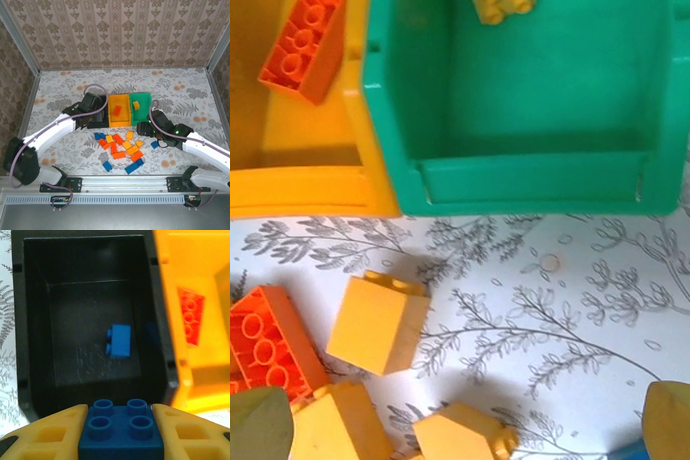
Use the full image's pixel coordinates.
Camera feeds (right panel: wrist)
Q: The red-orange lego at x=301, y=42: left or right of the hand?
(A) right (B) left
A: (B) left
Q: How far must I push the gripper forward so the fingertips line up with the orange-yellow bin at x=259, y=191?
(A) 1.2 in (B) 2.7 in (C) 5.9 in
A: (C) 5.9 in
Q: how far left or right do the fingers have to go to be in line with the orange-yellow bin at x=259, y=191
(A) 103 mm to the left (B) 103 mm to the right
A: (A) 103 mm to the left
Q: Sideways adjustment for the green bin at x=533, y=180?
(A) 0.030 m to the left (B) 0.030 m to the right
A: (B) 0.030 m to the right
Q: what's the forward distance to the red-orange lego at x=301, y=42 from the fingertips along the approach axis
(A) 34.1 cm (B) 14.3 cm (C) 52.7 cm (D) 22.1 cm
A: (D) 22.1 cm
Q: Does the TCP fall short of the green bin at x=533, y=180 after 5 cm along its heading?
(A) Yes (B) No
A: (A) Yes
